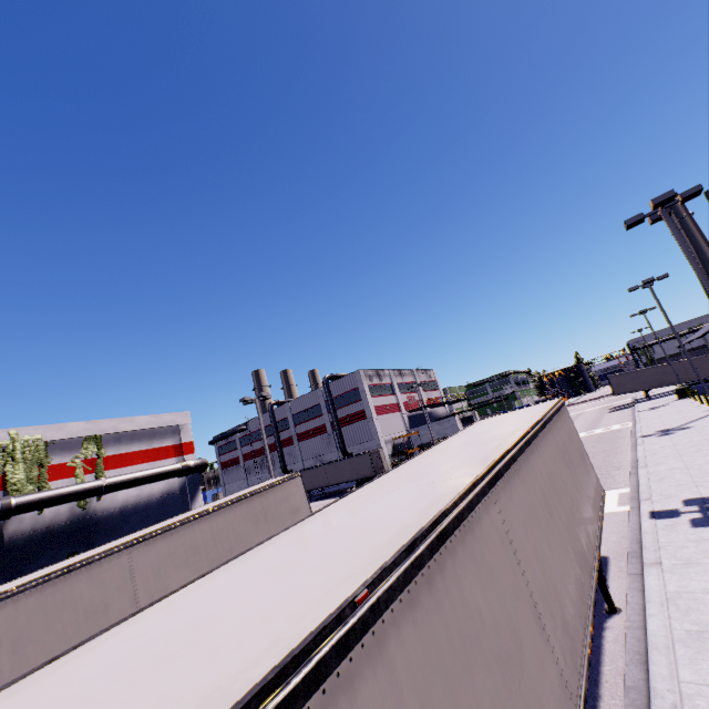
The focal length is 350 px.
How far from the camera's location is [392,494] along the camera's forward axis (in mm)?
5070

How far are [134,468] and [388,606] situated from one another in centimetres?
2804

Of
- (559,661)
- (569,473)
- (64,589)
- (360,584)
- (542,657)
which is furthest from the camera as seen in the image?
(64,589)

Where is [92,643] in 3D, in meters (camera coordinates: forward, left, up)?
(3.13, 2.31, -2.55)

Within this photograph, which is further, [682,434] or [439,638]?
[682,434]

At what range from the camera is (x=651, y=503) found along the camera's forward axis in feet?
37.6

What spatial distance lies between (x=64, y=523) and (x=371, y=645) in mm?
26929

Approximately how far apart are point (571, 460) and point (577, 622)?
13.7ft

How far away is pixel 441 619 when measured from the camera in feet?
9.34

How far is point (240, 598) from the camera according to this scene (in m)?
2.99

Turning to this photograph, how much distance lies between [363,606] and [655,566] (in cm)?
911

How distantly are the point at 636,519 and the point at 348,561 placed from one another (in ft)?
41.1

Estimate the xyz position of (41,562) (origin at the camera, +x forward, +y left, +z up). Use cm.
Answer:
(1981, 1749, -1161)

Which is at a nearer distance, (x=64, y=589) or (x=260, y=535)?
(x=64, y=589)

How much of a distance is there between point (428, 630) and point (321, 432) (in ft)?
177

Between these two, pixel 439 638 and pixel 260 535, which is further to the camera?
pixel 260 535

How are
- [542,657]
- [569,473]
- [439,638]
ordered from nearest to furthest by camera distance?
[439,638] → [542,657] → [569,473]

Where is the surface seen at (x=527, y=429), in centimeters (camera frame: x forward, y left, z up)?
(670, -327, -141)

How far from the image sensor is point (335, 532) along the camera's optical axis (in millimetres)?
4090

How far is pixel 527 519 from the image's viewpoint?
501 centimetres

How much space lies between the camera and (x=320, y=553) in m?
3.49

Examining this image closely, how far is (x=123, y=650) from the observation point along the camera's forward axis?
8.95 ft

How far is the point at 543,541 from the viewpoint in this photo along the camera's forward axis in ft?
16.9
